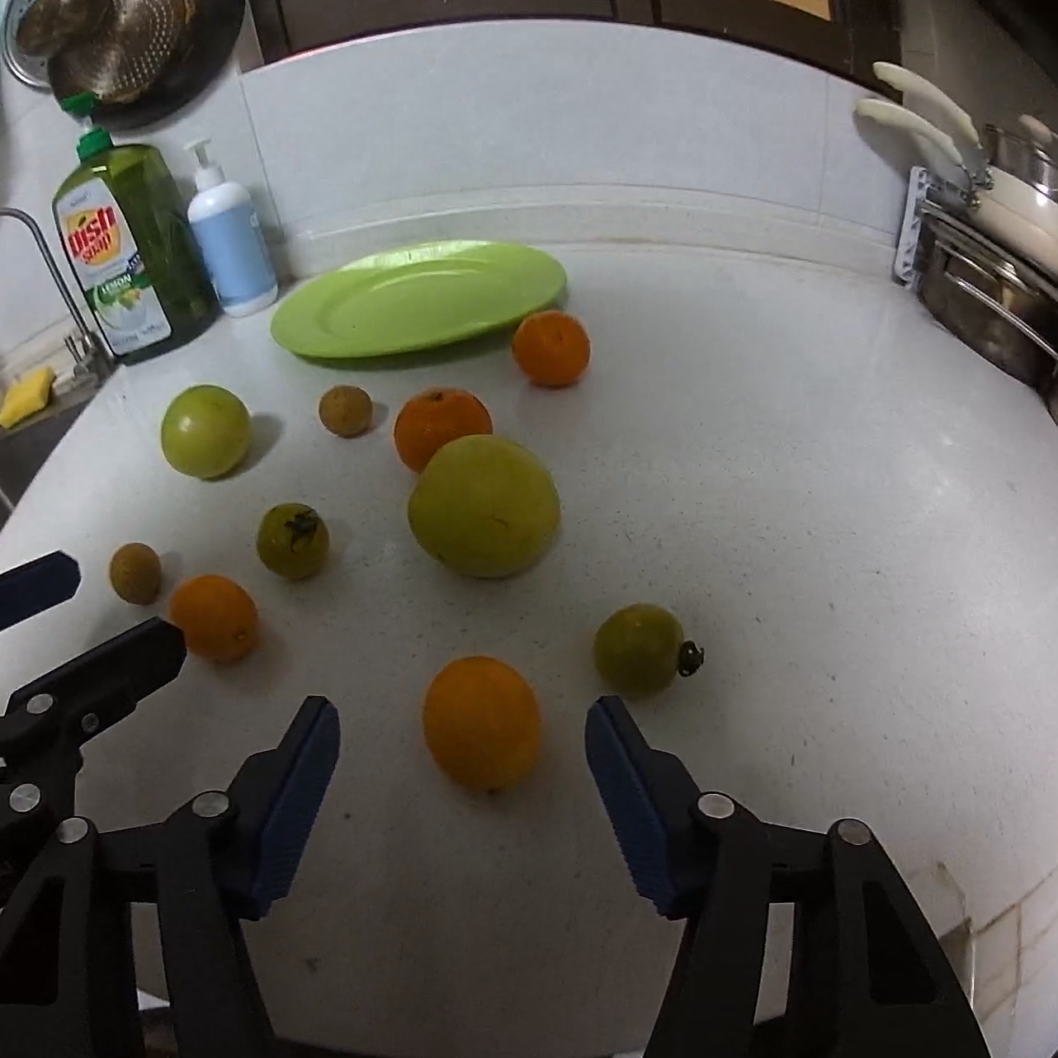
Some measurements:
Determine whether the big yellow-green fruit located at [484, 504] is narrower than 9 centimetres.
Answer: Yes.
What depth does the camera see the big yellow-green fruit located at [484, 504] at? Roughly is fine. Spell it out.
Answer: Sixteen centimetres.
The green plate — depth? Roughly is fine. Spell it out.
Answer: Thirty-five centimetres.
